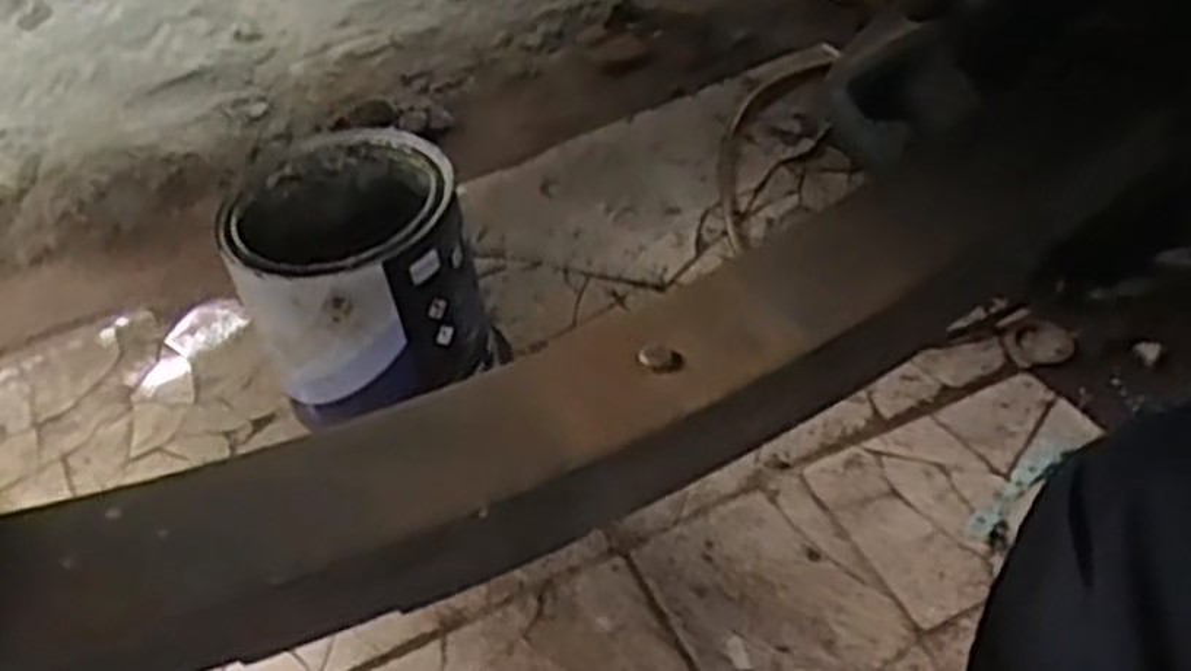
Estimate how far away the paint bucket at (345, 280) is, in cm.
77.1
